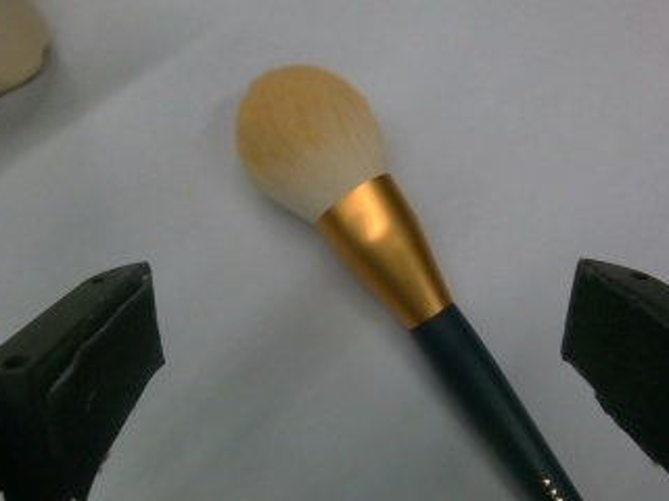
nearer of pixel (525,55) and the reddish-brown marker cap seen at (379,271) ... not found
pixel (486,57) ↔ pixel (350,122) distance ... 3 in
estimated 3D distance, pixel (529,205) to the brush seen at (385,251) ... 3 in
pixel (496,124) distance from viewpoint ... 7 in
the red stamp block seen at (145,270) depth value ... no red stamp block in this image
